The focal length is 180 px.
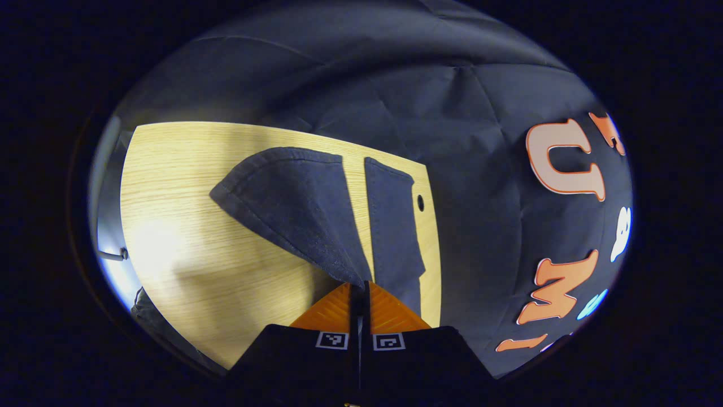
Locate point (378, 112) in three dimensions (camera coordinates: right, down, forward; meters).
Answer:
(0.073, -0.454, 0.663)

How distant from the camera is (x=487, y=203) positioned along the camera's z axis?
21.29 inches

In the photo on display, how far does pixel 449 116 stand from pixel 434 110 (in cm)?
6.6

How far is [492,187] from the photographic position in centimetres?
52.0

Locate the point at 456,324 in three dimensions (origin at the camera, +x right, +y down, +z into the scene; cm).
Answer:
(48.0, 66.6, 63.3)

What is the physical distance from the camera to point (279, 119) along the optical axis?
696mm

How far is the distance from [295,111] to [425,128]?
573mm

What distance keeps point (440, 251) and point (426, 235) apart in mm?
196

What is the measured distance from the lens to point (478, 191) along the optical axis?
56.7cm

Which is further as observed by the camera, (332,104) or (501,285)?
(332,104)

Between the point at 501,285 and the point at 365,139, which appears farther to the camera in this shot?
the point at 365,139

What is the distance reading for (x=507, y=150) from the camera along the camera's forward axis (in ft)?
1.480

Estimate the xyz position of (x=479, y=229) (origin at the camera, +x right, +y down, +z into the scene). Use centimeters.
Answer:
(44.6, 9.4, 56.8)

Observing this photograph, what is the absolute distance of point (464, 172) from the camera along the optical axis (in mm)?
603

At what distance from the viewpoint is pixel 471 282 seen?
587mm

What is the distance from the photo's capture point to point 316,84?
51.0 centimetres

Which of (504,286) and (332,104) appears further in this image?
(332,104)

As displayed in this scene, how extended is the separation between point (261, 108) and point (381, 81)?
0.511m

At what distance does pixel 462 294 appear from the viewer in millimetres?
618

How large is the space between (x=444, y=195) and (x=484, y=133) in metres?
0.334

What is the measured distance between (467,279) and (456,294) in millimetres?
108
